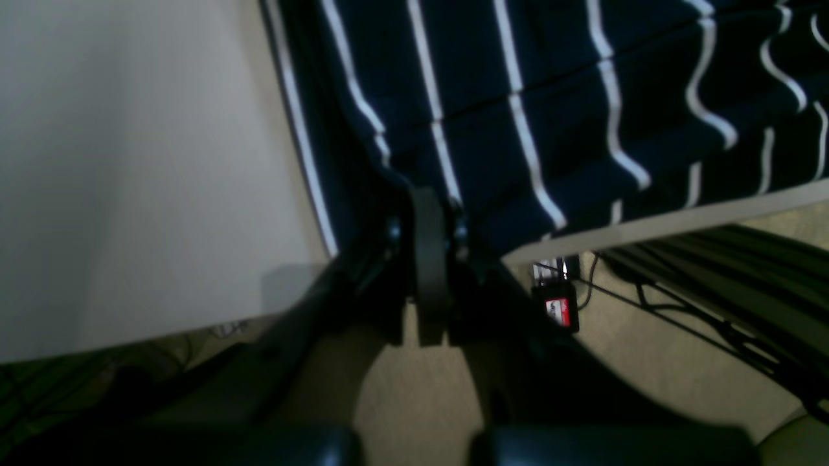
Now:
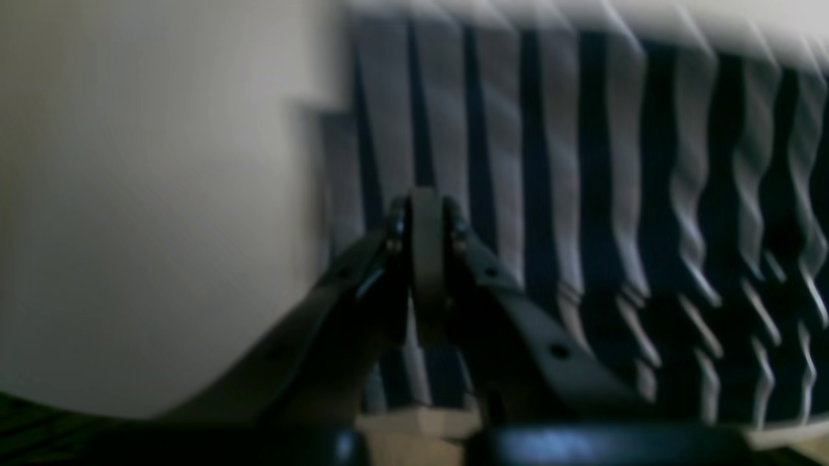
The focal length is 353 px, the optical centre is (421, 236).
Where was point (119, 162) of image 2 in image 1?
out of view
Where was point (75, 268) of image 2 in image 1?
out of view
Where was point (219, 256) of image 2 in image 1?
[45, 148]
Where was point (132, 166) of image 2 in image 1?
out of view
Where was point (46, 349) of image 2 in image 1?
out of view
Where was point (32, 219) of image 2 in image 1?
out of view
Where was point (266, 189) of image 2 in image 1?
[66, 35]
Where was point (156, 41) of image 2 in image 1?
out of view
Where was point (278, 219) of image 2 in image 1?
[100, 77]
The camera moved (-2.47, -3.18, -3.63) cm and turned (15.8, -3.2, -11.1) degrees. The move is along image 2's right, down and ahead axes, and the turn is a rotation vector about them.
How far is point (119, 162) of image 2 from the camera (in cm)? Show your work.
In image 1: out of view, so can't triangulate
Depth by eye ≈ 18.9 cm
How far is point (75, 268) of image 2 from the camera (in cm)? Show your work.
In image 1: out of view, so can't triangulate
Depth by eye ≈ 19.2 cm
